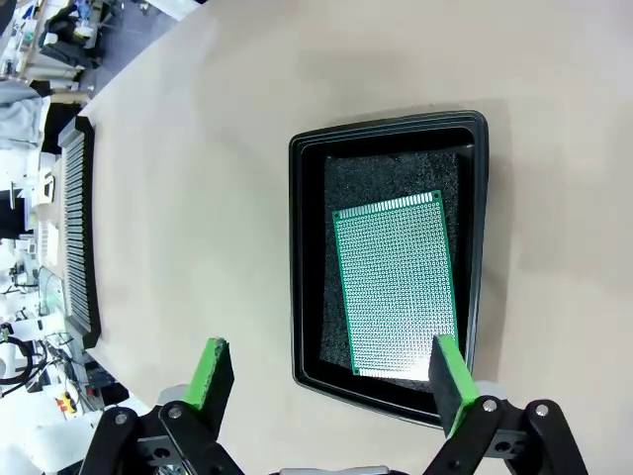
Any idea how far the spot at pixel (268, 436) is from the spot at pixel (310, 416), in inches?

Approximately 2.9 inches

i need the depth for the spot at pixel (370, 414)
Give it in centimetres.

Approximately 25.7 centimetres

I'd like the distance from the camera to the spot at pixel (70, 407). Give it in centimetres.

Approximately 158.0 centimetres

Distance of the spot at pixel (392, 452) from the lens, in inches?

Approximately 9.7 inches

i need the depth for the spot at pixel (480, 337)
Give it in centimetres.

Approximately 20.4 centimetres

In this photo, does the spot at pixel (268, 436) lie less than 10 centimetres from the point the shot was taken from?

Nope

